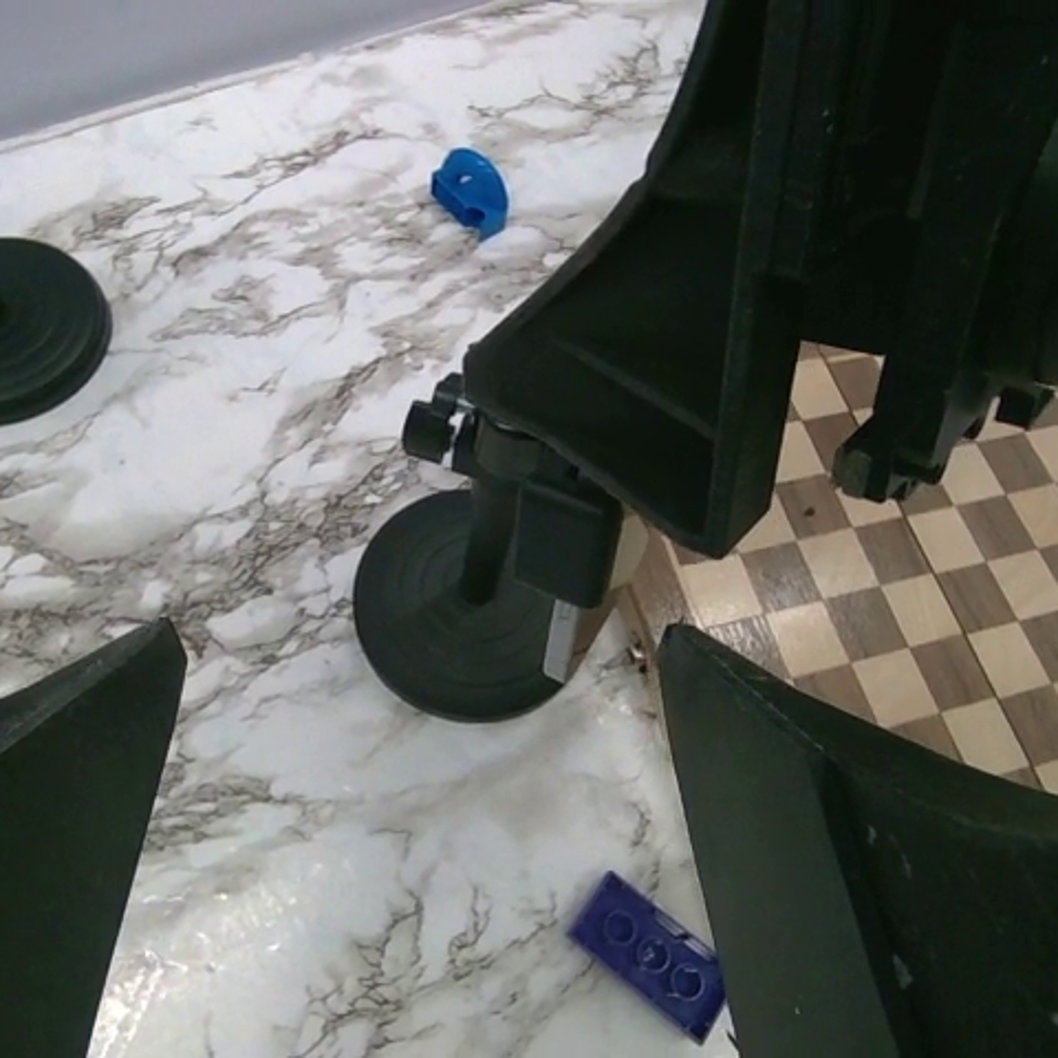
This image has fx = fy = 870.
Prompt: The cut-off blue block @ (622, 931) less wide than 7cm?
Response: yes

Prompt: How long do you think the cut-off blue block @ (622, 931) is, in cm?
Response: It comes to about 6.3cm.

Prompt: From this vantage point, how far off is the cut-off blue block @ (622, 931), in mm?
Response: Close to 344mm.

